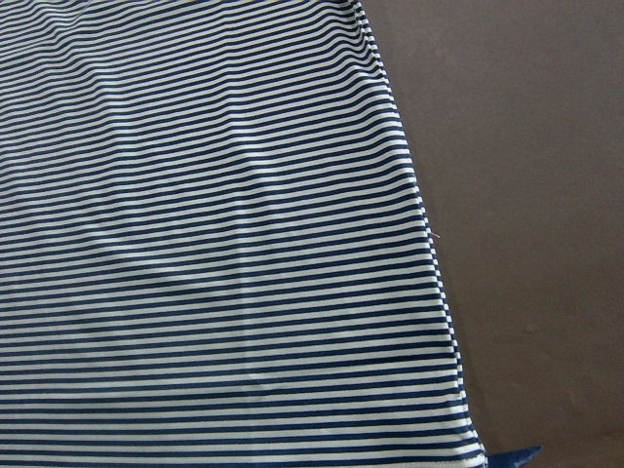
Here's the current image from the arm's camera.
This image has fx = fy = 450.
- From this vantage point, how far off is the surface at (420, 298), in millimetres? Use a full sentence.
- Relative to the camera, the surface at (420, 298) sits at a depth of 247 mm.
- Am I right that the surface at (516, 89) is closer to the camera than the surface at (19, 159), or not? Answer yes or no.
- Yes.
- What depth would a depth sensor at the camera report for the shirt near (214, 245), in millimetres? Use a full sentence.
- The shirt near (214, 245) appears at a camera distance of 290 mm.
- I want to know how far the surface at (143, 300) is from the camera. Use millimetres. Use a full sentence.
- The distance between the lens and the surface at (143, 300) is 291 mm.
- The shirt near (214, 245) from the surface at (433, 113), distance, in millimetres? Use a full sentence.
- The estimated distance from the surface at (433, 113) to the shirt near (214, 245) is 161 mm.
